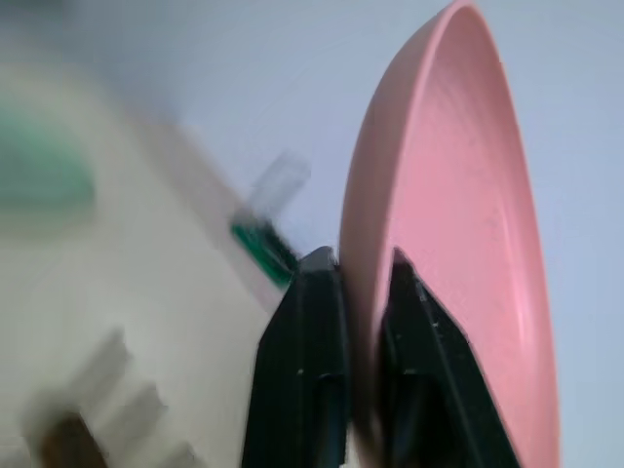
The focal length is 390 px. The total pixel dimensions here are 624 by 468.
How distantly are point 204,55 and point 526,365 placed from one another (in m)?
0.862

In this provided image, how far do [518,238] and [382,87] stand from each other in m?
0.167

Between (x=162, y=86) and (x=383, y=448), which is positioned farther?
(x=162, y=86)

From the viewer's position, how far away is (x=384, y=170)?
7.2 cm

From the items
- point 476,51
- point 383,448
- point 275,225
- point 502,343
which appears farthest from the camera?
point 275,225

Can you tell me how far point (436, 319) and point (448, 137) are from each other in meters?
0.109

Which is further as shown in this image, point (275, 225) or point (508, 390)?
point (275, 225)

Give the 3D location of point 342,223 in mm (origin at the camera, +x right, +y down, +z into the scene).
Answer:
(7, -2, 79)

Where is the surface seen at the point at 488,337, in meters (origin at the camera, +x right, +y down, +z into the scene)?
(0.089, 0.051, 0.187)

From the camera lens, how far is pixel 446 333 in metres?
0.064

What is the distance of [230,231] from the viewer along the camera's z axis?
681 millimetres

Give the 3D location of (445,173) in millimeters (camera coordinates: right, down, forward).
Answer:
(56, -24, 155)

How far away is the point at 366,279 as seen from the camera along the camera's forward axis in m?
0.069

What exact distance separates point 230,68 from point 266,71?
86 mm

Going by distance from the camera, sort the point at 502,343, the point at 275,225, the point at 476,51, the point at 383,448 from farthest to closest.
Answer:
the point at 275,225
the point at 502,343
the point at 476,51
the point at 383,448

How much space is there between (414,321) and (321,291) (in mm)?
17

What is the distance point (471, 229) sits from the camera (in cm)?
17.9

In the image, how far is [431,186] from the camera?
14.5 centimetres

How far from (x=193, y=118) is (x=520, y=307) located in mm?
798

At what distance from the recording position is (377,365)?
0.213 ft

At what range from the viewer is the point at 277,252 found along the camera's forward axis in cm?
70.7

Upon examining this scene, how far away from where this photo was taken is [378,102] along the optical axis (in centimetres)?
8.4

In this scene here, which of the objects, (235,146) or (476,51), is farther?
(235,146)
